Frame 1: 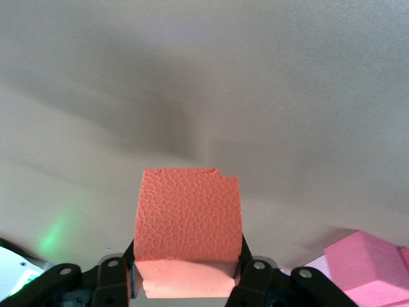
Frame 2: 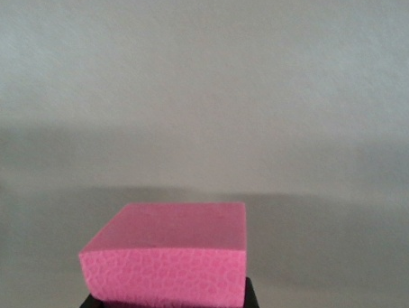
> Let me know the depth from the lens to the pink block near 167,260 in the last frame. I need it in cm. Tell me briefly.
I'd say 12 cm.
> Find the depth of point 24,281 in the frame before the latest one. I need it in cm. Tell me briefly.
Maybe 45 cm.
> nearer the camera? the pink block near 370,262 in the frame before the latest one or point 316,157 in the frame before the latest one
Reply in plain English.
Going with point 316,157 in the frame before the latest one.
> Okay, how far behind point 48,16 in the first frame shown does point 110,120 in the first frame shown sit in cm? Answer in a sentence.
Point 110,120 in the first frame shown is 5 cm farther back.
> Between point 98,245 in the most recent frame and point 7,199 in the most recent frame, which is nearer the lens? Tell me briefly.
point 98,245 in the most recent frame
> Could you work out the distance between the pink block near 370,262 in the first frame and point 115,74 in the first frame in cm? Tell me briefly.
Somewhere around 32 cm.
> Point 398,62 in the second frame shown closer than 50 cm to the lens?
yes
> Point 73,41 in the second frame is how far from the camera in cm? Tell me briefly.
I'd say 25 cm.
